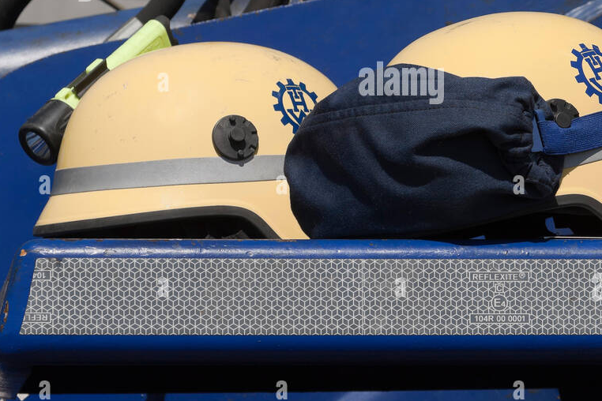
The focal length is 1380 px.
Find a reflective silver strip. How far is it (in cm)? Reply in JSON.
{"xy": [167, 173], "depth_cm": 106.6}
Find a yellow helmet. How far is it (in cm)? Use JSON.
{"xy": [588, 87], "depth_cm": 105.2}
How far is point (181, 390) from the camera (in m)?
1.15
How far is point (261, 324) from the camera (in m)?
0.91
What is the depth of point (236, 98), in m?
1.10
